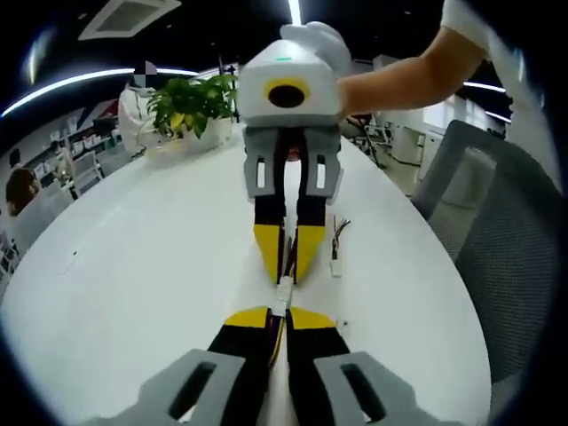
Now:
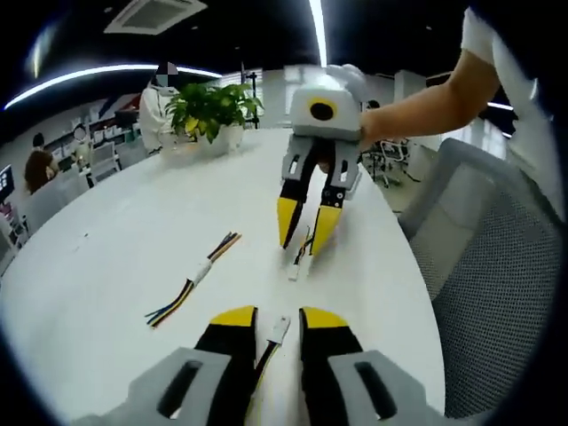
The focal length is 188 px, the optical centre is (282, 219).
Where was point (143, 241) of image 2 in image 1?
[140, 255]
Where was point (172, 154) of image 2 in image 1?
[157, 154]
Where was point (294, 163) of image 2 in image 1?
moved
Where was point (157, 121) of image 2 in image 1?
[136, 124]
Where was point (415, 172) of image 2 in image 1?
[401, 154]
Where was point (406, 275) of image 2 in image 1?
[435, 257]
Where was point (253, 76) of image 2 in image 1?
[231, 70]
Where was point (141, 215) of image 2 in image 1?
[133, 223]
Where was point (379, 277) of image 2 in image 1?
[414, 262]
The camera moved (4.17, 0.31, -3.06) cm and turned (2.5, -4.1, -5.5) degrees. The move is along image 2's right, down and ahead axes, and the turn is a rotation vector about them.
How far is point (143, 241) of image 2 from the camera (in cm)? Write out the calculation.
In image 1: (140, 255)
Lens distortion: too large to triangulate
Depth by eye ~ 23.6 cm
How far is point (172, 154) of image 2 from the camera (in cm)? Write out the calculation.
In image 1: (157, 154)
Lens distortion: too large to triangulate
Depth by eye ~ 59.0 cm
